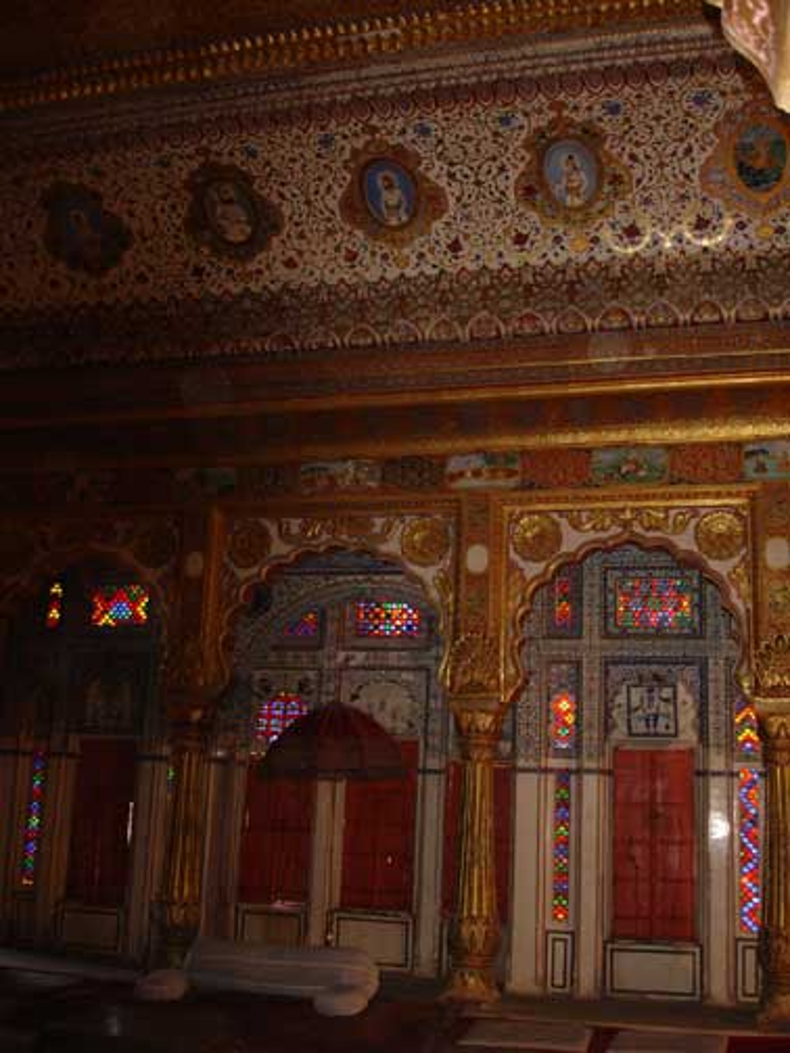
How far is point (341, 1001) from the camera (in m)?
6.879
